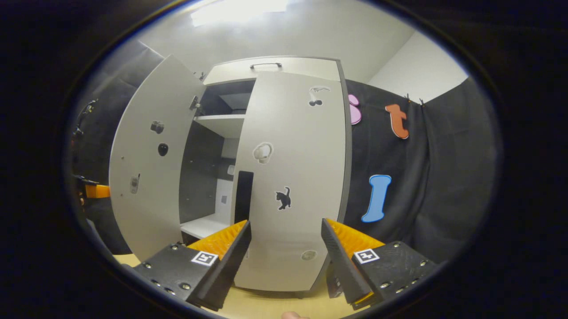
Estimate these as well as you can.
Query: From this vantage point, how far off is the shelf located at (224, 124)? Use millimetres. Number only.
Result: 494
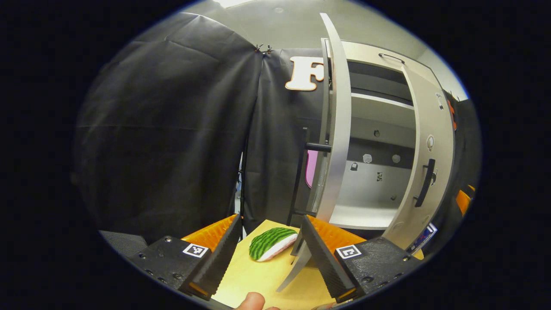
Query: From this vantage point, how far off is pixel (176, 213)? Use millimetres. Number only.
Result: 406
